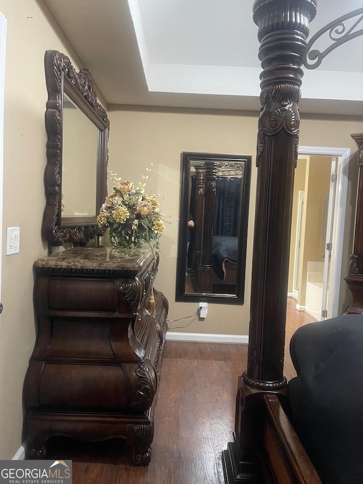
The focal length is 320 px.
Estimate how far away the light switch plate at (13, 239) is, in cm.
146.6
